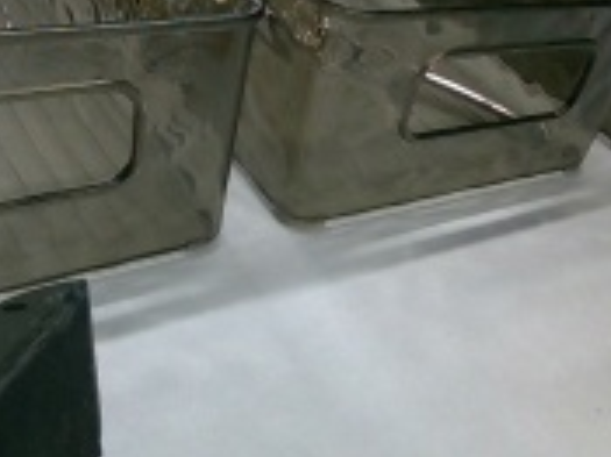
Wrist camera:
Depth estimate for pixel (602, 57), please. -> 276 millimeters.
Tell me whether pixel (281, 169) is closer to the camera than pixel (106, 88). Answer yes or no. -> No.
From this vantage point, how far off is pixel (539, 68)? -> 336 millimeters.
